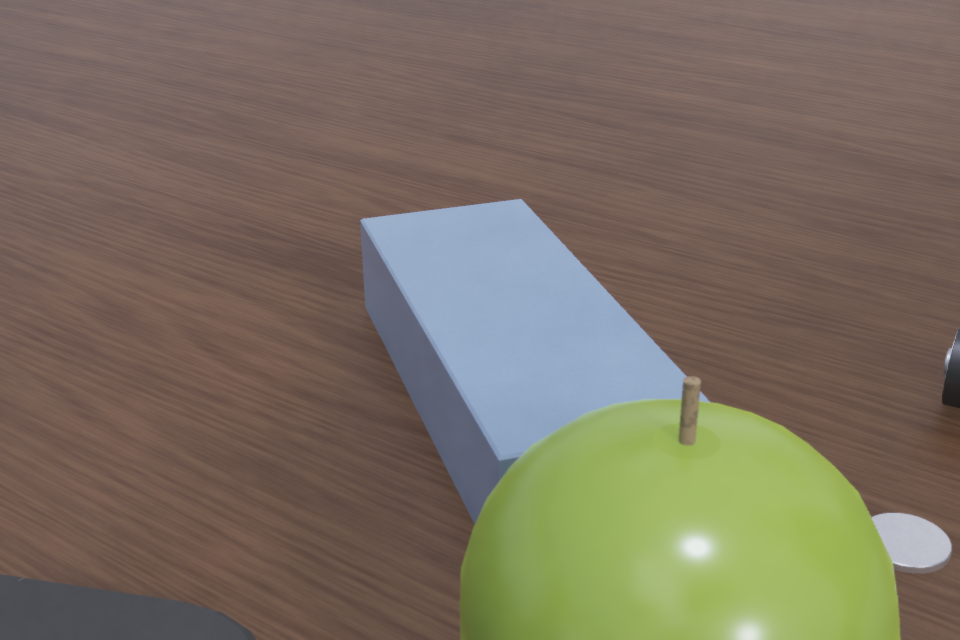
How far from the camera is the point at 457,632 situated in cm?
22.8

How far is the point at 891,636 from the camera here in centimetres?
16.9

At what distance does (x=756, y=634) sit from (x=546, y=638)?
1.10 inches

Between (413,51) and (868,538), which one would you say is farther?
(413,51)

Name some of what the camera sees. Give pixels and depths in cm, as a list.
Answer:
- coin (913, 543): 24.7 cm

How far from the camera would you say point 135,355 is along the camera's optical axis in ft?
1.07

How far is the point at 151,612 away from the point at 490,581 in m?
0.08

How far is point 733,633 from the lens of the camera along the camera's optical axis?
154mm

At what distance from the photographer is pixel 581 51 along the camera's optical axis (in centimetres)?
60.4

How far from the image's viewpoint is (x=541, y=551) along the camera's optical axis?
16.6 centimetres

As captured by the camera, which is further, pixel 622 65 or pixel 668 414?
pixel 622 65

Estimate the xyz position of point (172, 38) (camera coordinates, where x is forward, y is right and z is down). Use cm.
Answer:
(63.6, -16.4, -15.0)

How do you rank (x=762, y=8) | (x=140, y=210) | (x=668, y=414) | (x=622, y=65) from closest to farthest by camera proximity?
(x=668, y=414), (x=140, y=210), (x=622, y=65), (x=762, y=8)

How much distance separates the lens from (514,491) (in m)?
0.18

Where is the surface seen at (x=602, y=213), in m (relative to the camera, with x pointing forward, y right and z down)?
(0.413, 0.043, -0.037)

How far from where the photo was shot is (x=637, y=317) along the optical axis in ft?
1.13

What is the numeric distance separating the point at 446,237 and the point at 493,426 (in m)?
0.10

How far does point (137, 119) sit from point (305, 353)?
0.759ft
